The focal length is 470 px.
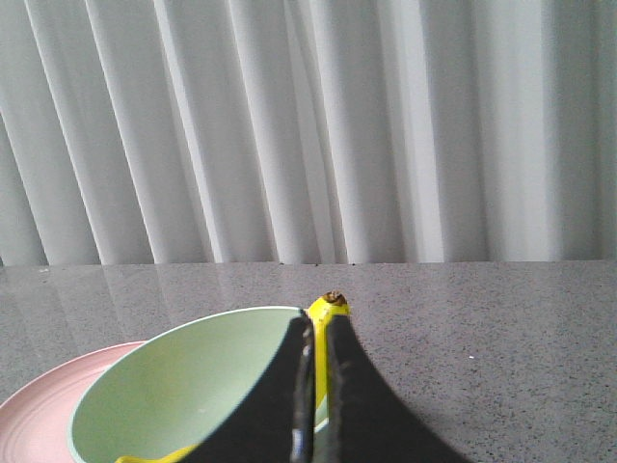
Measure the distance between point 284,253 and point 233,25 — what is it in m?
0.371

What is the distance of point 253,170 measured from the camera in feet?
2.632

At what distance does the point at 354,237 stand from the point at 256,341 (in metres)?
0.374

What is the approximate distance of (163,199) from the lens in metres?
0.877

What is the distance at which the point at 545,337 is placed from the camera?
48.0cm

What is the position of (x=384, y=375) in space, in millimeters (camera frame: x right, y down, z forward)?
(70, 149, 459)

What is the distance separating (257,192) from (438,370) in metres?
0.461

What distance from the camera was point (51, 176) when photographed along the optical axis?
0.940 m

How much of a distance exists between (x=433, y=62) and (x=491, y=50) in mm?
74

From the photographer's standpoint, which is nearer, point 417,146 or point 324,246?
point 417,146

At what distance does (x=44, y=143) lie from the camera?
3.013 feet

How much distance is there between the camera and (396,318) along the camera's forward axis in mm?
564

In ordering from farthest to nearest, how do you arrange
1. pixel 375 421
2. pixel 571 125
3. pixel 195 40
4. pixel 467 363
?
pixel 195 40, pixel 571 125, pixel 467 363, pixel 375 421

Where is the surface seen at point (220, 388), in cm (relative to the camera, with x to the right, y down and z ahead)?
(-7.8, 14.2, 40.4)

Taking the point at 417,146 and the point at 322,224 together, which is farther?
the point at 322,224

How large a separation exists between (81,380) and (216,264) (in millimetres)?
370

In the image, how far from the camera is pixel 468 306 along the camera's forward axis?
567mm

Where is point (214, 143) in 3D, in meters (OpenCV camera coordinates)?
(-0.165, -0.132, 0.798)

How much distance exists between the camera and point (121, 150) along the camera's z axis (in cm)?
88.3

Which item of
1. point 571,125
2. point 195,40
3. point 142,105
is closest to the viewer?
point 571,125

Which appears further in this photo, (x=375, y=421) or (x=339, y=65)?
(x=339, y=65)

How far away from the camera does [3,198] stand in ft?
3.256

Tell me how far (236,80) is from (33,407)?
20.62 inches
